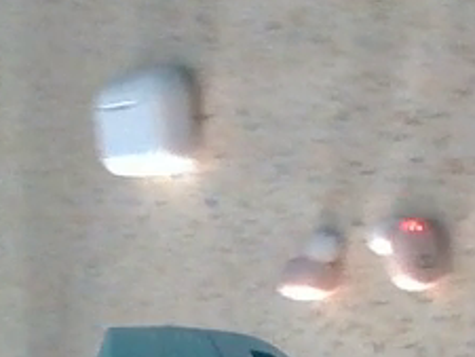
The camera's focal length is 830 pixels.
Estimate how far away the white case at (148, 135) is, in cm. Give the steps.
Actual span ≈ 4.5 cm
Edge pixels: (148, 66), (148, 176)
Span in the image = 176 - 66 = 110 px
Depth = focal length · actual span / span in the image = 830 · 4.5 / 110 = 34.0 cm
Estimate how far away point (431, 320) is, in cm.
25.4
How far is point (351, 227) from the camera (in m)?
0.277
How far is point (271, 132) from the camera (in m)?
0.305
